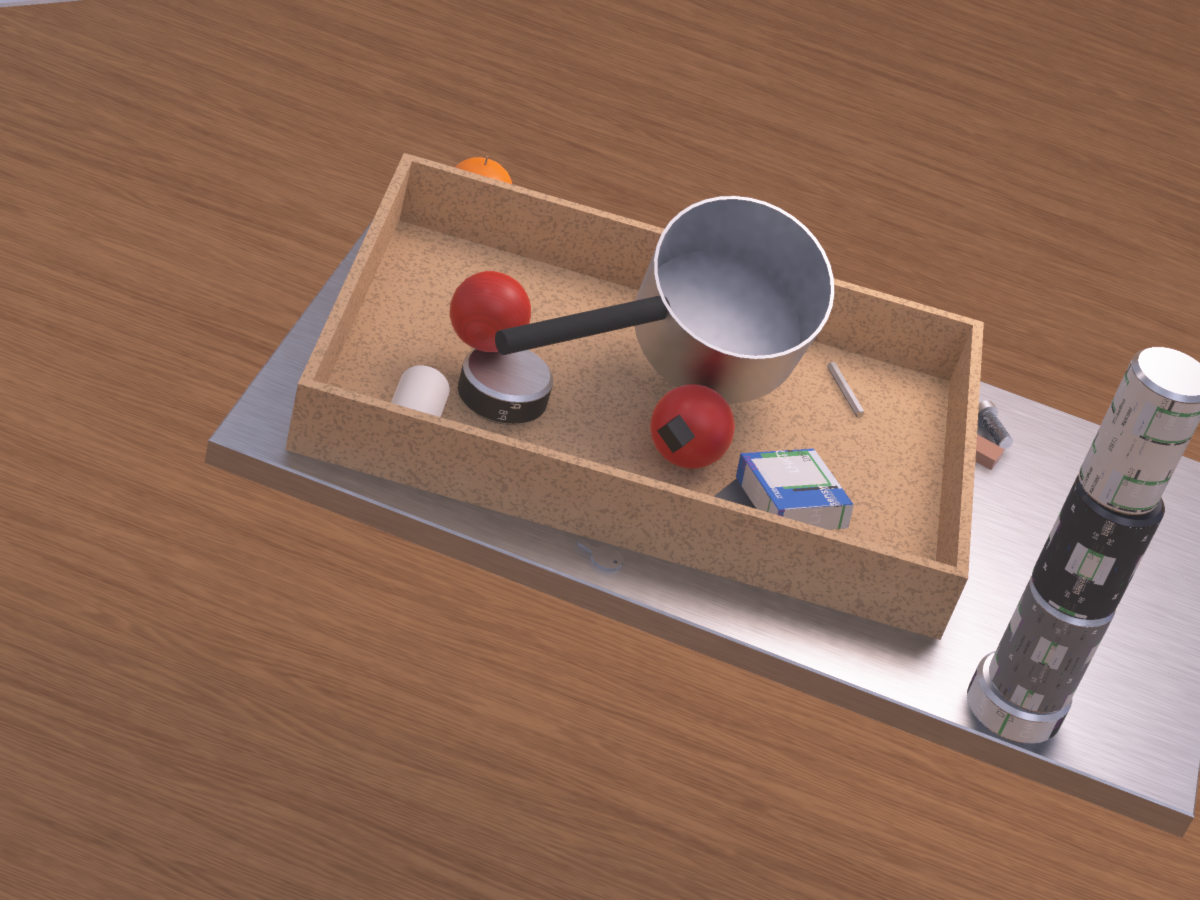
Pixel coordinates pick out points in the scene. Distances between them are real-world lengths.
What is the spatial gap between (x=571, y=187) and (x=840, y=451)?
1585 millimetres

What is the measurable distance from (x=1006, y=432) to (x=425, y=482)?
60.3cm

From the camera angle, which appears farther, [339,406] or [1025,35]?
[1025,35]

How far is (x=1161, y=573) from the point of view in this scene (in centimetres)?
221.2

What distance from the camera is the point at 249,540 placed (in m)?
2.943

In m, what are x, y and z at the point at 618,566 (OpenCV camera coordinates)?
(0.016, 0.101, 2.034)

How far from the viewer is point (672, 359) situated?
214.9 cm

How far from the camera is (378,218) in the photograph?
222.8cm

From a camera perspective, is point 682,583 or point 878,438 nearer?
point 682,583

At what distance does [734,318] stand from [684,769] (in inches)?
30.68

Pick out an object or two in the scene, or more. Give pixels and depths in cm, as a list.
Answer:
- block (676,433): 209.1 cm
- box (795,487): 207.7 cm

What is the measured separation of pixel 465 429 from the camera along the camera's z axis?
2.015m

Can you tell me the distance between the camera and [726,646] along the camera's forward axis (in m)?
2.009

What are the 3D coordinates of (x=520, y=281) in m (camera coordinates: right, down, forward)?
(-0.079, -0.167, 2.329)

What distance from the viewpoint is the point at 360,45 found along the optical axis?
3.924m

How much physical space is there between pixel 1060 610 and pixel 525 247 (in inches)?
28.50

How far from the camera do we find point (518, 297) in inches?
83.90

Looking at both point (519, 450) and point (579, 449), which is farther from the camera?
point (579, 449)
